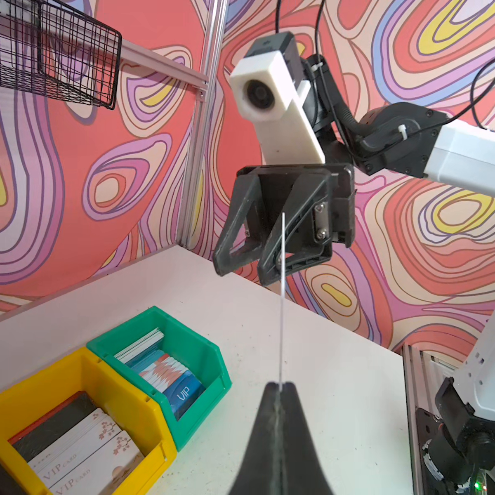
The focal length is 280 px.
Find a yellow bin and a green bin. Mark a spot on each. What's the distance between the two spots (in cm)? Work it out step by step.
Yellow bin: pixel (18, 406), depth ≈ 32.1 cm
Green bin: pixel (191, 349), depth ≈ 46.4 cm
Offset in the image plane ≈ 15.8 cm
Depth offset = 46.4 - 32.1 = 14.3 cm
Straight-line distance = √(offset in the image plane² + depth offset²) = √(15.8² + 14.3²) = 21.3 cm
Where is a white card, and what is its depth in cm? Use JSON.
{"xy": [98, 477], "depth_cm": 31.5}
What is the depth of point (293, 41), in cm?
18.0
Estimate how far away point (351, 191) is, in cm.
22.7
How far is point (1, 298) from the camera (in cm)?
49.7
